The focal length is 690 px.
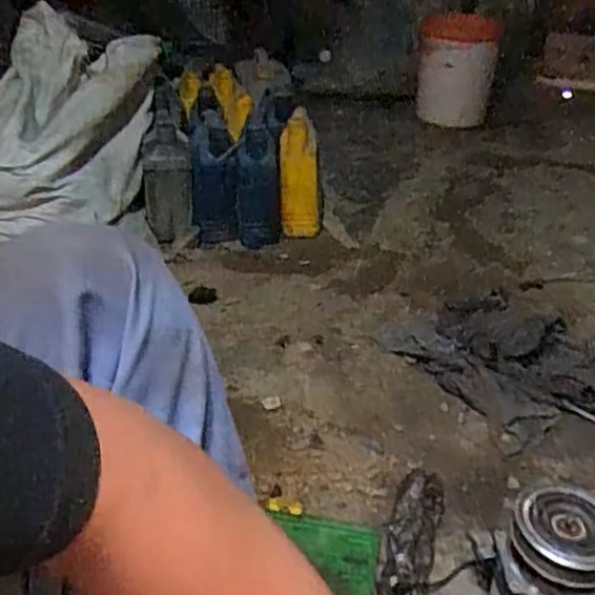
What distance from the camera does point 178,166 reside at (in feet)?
5.187

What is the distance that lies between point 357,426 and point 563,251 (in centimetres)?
100.3

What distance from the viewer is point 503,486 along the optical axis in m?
1.040

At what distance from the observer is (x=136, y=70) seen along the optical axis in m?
1.705

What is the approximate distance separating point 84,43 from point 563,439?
4.042 feet

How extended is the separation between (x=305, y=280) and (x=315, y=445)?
0.487 m

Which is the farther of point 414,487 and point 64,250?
point 414,487

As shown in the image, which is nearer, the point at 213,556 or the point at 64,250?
the point at 213,556

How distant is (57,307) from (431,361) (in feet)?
3.109

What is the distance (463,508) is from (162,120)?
1.077m

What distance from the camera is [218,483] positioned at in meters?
0.316

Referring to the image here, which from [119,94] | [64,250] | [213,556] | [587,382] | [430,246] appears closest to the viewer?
[213,556]

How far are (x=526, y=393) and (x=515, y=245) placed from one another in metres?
0.780

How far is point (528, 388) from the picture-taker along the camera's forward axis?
3.935 ft

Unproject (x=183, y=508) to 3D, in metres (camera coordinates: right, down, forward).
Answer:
(-0.049, 0.090, 0.300)

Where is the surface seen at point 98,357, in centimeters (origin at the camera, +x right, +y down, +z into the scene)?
(-11.1, 3.3, 38.9)

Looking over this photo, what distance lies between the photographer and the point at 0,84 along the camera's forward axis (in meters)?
1.443

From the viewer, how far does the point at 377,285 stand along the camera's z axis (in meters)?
1.471

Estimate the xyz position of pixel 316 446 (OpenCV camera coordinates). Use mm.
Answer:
(31, 232, 1090)

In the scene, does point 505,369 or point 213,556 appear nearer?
point 213,556

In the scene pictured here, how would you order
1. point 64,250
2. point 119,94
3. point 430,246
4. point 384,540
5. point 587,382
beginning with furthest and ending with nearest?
1. point 430,246
2. point 119,94
3. point 587,382
4. point 384,540
5. point 64,250

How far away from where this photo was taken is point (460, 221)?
1907mm

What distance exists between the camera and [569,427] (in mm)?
1127
